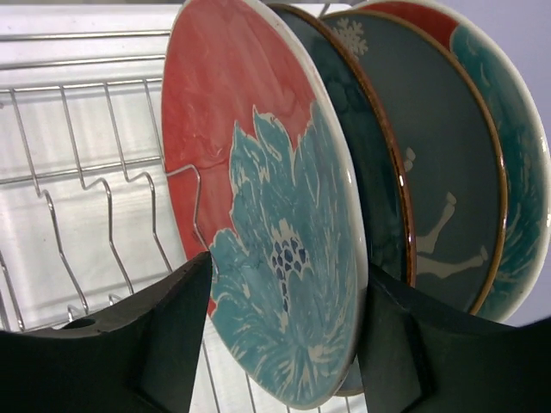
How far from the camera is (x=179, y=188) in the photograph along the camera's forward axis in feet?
0.861

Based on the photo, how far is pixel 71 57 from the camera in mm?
269

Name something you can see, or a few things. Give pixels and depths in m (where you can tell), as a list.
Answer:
- grey-teal plate (439,172): 0.160 m
- red-teal plate (522,163): 0.136 m
- dark teal plate (366,163): 0.113 m
- red plate (258,199)

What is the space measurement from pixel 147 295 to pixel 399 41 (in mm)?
154

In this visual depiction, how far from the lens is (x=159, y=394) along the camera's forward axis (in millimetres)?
86

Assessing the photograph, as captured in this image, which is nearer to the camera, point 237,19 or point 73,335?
point 73,335

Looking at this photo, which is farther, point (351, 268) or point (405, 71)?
point (405, 71)

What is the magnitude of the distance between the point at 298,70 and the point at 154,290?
0.275 ft

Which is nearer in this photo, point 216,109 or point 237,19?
point 237,19

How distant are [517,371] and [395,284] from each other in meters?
0.056

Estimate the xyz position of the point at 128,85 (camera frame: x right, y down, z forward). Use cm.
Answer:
(-12.7, -10.4, 28.2)

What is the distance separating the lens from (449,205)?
15.9 centimetres

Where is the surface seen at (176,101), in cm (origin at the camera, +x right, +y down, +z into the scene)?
(-6.9, -7.2, 22.6)

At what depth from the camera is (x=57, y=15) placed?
0.870 feet

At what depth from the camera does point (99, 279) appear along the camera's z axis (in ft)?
0.903

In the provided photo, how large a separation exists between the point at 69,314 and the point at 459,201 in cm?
28.8

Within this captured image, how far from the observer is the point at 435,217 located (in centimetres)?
16.8

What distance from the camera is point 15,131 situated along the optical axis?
0.839ft
